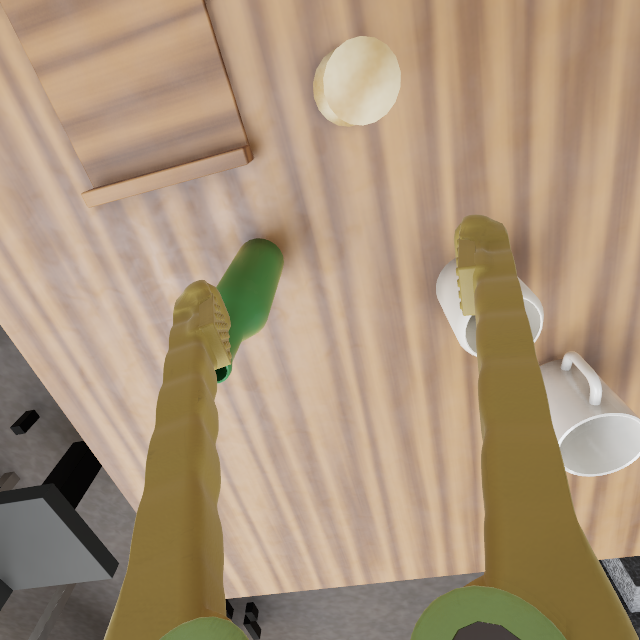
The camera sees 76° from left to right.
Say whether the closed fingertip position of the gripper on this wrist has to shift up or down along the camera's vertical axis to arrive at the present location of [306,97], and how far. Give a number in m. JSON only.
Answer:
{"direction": "up", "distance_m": 0.201}

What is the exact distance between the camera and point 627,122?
0.405 m

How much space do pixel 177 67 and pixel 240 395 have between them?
1.326 feet

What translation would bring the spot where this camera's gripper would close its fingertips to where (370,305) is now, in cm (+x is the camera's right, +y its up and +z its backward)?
(5.7, 0.0, -34.2)

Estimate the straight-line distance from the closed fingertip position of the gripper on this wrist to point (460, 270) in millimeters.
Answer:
58

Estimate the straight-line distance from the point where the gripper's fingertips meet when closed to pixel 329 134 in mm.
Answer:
302

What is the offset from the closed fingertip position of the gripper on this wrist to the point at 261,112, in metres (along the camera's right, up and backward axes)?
(-0.065, 0.190, -0.240)

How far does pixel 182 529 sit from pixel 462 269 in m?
0.104

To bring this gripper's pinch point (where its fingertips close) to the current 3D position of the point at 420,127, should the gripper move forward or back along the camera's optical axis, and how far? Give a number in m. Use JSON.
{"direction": "forward", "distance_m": 0.242}

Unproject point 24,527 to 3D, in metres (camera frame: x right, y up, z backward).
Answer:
(-0.863, -0.606, -1.197)

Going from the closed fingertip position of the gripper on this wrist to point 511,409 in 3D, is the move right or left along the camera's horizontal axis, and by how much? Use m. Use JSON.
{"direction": "right", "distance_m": 0.029}

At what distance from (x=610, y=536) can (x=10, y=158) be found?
1.044 metres

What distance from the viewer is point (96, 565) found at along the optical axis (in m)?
1.279

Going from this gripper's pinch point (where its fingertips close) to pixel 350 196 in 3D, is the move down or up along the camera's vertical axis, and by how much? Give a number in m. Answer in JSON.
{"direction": "up", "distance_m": 0.117}

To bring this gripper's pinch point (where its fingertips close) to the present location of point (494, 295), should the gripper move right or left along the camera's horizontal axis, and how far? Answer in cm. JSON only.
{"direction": "right", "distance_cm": 4.1}

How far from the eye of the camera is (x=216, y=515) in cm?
8.4

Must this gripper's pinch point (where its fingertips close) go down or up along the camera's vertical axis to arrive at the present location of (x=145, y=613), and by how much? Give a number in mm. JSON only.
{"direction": "down", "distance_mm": 61}

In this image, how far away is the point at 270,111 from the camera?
0.412m

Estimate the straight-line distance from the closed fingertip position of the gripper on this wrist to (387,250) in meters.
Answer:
0.320

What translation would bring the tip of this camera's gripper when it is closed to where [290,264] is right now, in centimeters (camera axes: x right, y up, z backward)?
(-4.2, 4.8, -31.9)
